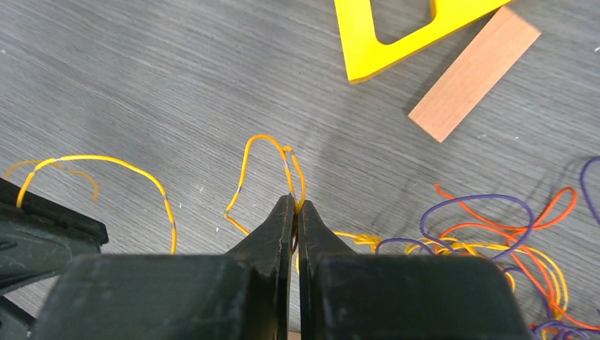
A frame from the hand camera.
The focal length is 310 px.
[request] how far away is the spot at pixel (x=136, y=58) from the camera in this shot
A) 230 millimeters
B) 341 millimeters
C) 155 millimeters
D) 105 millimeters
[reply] A
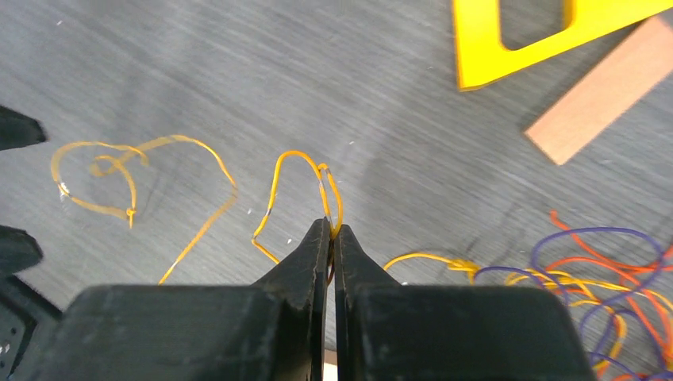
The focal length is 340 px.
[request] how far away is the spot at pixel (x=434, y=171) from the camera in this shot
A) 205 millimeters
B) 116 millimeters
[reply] A
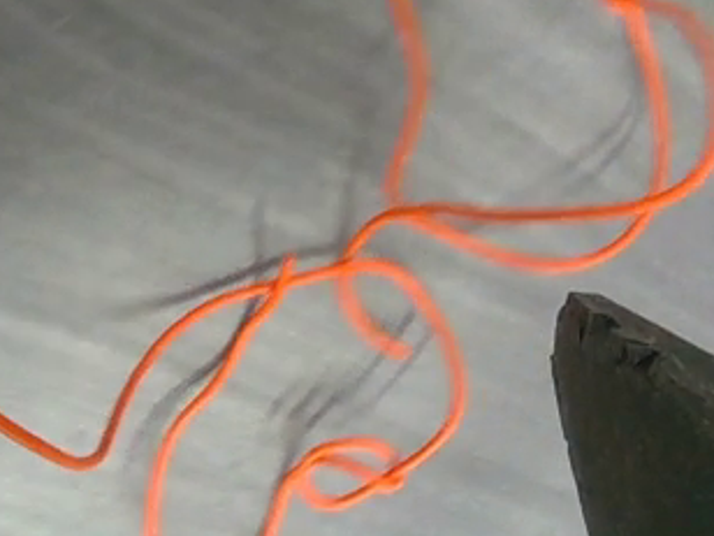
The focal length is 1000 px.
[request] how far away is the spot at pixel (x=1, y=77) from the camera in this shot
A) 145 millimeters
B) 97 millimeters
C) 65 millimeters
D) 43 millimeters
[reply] A
